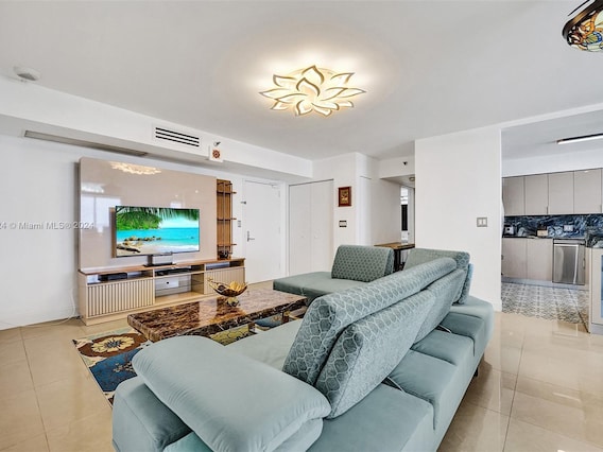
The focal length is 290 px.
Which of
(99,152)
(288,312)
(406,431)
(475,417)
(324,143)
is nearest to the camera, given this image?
(406,431)

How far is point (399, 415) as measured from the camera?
3.53ft

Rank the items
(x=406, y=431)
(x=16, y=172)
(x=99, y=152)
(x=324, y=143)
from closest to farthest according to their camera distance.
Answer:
(x=406, y=431) < (x=16, y=172) < (x=99, y=152) < (x=324, y=143)

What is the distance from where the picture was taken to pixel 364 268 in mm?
3649

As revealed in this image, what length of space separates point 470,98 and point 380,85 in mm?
1091

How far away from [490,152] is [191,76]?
12.6 ft

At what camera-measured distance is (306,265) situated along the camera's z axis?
6.31 meters

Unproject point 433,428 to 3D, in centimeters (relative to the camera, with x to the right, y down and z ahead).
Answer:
(54, 83, 120)

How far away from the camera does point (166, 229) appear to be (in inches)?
168

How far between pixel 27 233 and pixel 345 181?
15.3ft

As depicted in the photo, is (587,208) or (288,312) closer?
(288,312)

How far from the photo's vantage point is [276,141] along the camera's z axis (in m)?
4.71

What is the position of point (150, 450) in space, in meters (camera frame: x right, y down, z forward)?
(-0.47, 0.69, 0.90)

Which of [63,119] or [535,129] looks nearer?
[63,119]

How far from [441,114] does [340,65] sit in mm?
1741

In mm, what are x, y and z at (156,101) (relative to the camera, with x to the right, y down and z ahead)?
(-1579, -1358, 3166)

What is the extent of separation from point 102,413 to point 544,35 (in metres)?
3.93

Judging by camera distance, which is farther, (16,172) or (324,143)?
(324,143)

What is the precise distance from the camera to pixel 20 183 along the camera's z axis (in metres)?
3.27

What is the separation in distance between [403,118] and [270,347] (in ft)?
10.7

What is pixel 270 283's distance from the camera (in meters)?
5.92

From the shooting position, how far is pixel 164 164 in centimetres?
459

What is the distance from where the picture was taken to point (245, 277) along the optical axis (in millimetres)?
5629
